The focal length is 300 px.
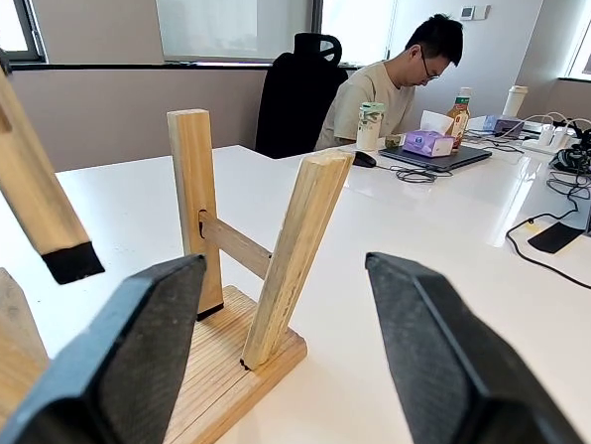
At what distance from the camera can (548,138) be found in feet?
3.36

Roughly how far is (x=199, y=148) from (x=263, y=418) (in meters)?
0.23

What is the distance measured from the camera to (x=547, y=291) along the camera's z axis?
0.40 meters

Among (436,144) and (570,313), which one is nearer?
(570,313)

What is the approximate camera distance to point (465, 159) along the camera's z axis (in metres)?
0.89

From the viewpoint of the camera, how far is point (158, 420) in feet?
0.22

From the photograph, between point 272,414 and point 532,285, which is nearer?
point 272,414

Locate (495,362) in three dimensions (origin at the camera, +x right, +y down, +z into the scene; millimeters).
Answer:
(37, 26, 53)

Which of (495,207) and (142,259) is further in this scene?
(495,207)

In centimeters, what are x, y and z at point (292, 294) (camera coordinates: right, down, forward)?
(-0.3, 5.4, 22.1)

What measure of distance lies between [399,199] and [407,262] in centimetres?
62.1

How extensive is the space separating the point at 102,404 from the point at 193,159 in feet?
0.73

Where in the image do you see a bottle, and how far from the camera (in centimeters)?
[371, 128], 96.0 centimeters

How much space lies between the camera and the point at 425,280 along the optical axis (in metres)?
0.07

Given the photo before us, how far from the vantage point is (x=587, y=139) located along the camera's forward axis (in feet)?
2.97

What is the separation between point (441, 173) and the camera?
0.83 metres

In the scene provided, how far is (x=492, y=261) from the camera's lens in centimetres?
45.4

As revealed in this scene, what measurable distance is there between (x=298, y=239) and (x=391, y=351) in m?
0.11
